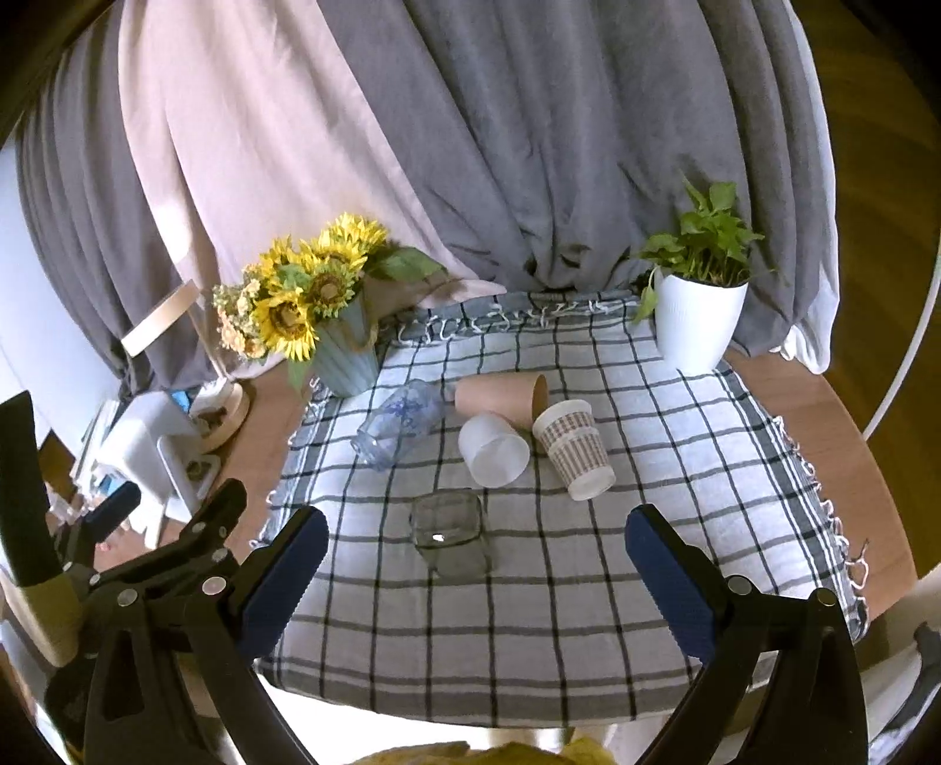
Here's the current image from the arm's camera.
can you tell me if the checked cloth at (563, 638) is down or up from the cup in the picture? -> Down.
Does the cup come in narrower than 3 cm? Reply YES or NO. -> NO.
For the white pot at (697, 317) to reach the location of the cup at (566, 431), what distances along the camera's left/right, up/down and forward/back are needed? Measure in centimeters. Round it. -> 19 cm to the left, 14 cm down, 3 cm back.
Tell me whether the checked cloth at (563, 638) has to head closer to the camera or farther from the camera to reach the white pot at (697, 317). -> Farther.
